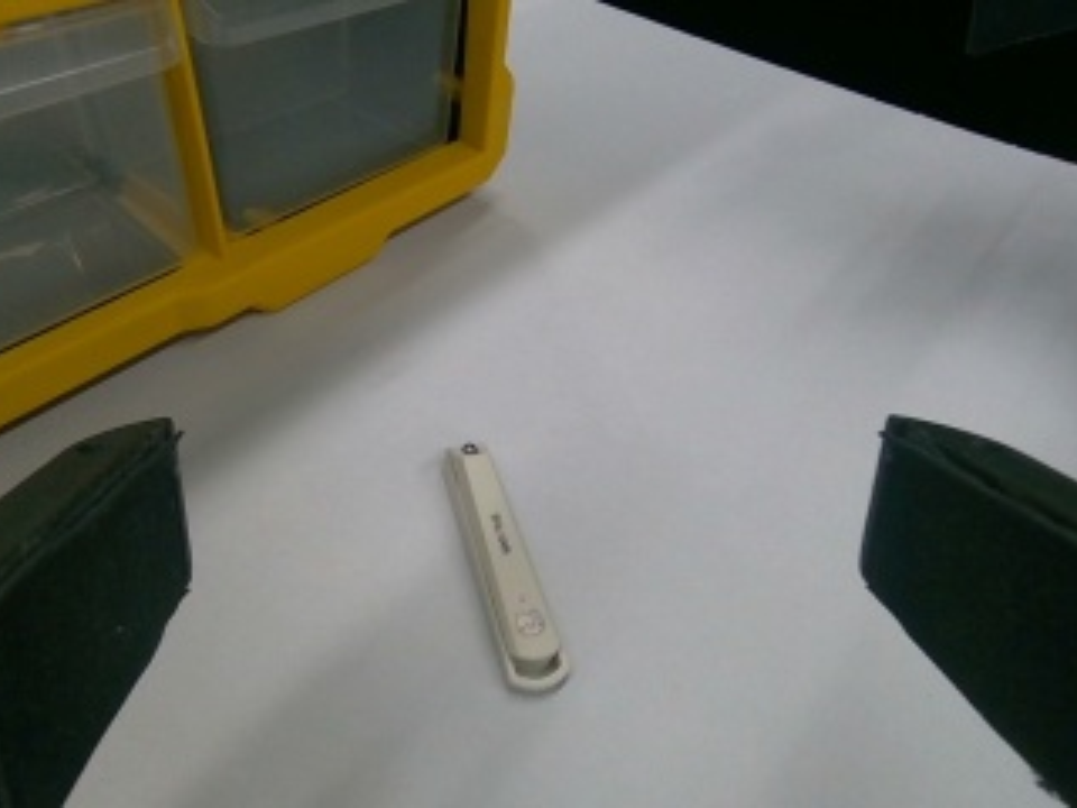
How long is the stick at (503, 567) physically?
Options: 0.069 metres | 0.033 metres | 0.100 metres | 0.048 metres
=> 0.069 metres
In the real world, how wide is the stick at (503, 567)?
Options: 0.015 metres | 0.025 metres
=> 0.015 metres
